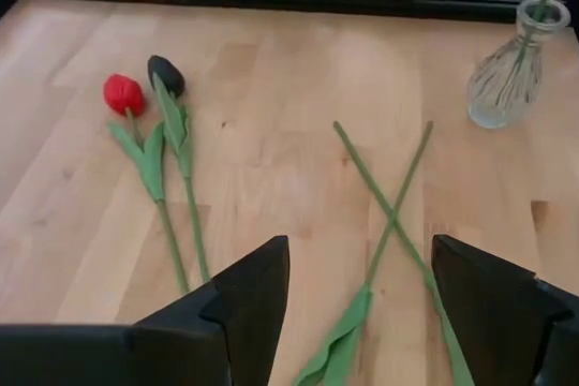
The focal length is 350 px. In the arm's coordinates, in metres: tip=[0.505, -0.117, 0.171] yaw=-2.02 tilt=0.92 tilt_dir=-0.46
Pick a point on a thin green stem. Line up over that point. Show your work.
Thin green stem: pixel (428, 128)
Where the gripper would land: (339, 345)
Offset right in the image ~ 0.093 m
Offset up in the image ~ 0.204 m
Image right, in the arm's axes = (cos(yaw), sin(yaw)) = (cos(-2.02), sin(-2.02)) = (-0.434, -0.901)
Image up, in the arm's axes = (-sin(yaw), cos(yaw)) = (0.901, -0.434)
Move = offset right * image right + offset up * image up = 0.093 * (-0.434, -0.901) + 0.204 * (0.901, -0.434) = (0.143, -0.172) m
Goal = tip + move = (0.505, -0.117) + (0.143, -0.172) = (0.648, -0.289) m
Distance to move = sqrt(0.143**2 + (-0.172)**2) = 0.224 m
Already lined up (within 0.02 m)? 0.224 >= 0.02, so no
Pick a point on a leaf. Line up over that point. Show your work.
Leaf: pixel (151, 171)
Where the gripper would land: (339, 345)
Offset right in the image ~ -0.170 m
Offset up in the image ~ 0.148 m
Image right, in the arm's axes = (cos(yaw), sin(yaw)) = (cos(-2.02), sin(-2.02)) = (-0.434, -0.901)
Image up, in the arm's axes = (-sin(yaw), cos(yaw)) = (0.901, -0.434)
Move = offset right * image right + offset up * image up = -0.170 * (-0.434, -0.901) + 0.148 * (0.901, -0.434) = (0.207, 0.089) m
Goal = tip + move = (0.505, -0.117) + (0.207, 0.089) = (0.712, -0.028) m
Distance to move = sqrt(0.207**2 + 0.089**2) = 0.225 m
Already lined up (within 0.02 m)? 0.225 >= 0.02, so no
